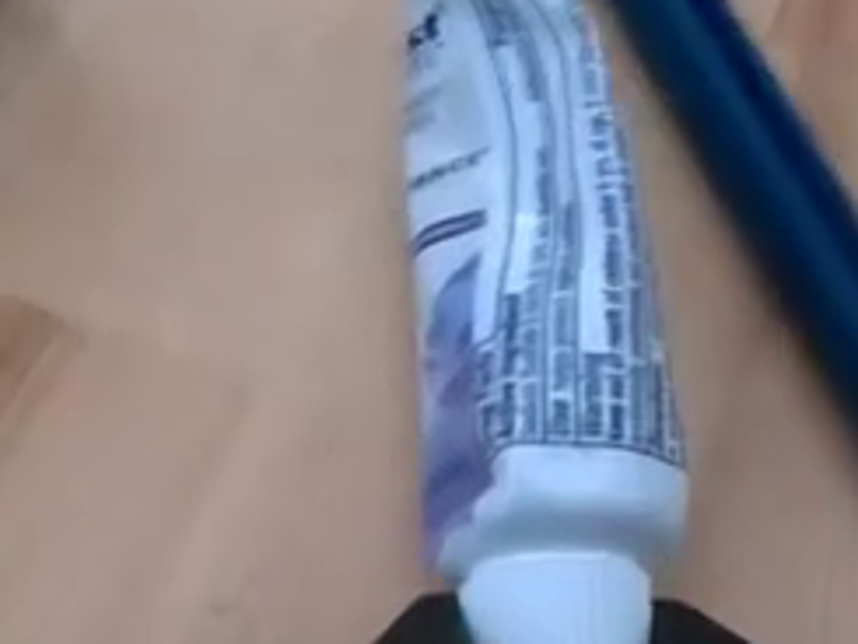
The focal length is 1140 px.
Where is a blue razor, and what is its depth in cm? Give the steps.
Location: (768, 155)
Edge pixels: (712, 188), (811, 129)
Apparent size = sqrt((811 - 712)^2 + (188 - 129)^2) = 115 px
Real size ≈ 1.3 cm
Depth = focal length * real size / apparent size = 1140 * 1.3 / 115 = 12.9 cm
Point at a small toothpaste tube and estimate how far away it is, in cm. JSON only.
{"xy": [527, 313], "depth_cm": 10.2}
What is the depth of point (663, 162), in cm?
13.7
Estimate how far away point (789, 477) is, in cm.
12.1
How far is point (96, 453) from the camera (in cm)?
12.2
